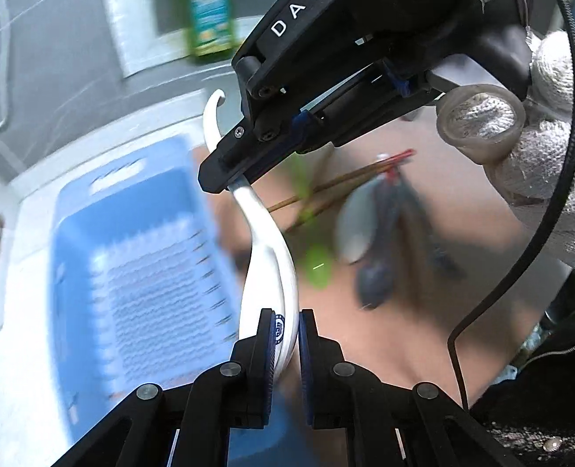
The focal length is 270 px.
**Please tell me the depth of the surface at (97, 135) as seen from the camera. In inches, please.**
Estimated at 14.6 in.

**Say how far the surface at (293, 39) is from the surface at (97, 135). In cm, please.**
Straight line: 47.2 cm.

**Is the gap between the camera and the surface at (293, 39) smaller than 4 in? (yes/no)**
Yes

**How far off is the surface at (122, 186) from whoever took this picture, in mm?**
Approximately 247 mm.

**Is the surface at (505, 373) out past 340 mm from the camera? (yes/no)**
No

